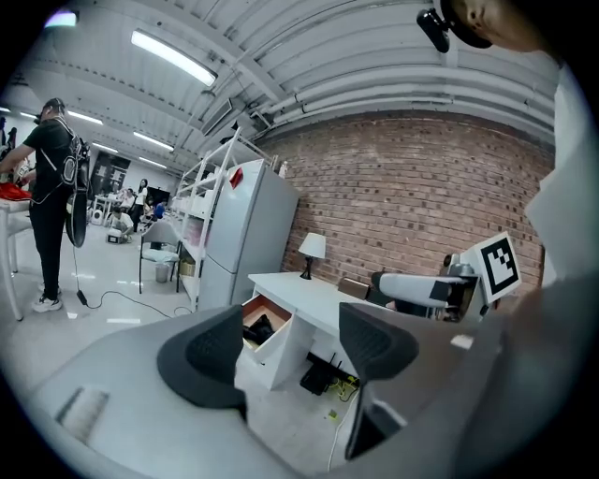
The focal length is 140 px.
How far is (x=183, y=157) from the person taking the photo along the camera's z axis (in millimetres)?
3702

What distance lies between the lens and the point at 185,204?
6.555 ft

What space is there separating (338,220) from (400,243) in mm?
532

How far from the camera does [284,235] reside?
131.3 cm

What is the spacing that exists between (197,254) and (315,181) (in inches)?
54.55

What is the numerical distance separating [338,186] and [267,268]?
0.99 m

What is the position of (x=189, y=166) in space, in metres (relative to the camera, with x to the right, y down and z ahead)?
(-4.103, -2.687, 4.245)

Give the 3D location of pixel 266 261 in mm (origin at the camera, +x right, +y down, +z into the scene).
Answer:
(-273, 204, 1188)

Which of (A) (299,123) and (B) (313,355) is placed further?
(A) (299,123)

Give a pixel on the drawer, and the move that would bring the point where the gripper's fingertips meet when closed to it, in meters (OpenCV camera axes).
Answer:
(274, 344), offset (-0.127, 0.495, 0.507)

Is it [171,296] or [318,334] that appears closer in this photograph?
[318,334]

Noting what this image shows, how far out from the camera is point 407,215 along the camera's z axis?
90.1cm

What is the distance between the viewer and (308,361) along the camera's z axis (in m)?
1.01

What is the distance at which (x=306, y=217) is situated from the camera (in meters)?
1.38

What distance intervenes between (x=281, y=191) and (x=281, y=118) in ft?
4.19

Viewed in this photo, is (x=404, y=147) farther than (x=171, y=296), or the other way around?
(x=171, y=296)

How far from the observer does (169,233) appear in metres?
1.49

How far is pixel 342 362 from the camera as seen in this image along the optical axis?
87.9cm
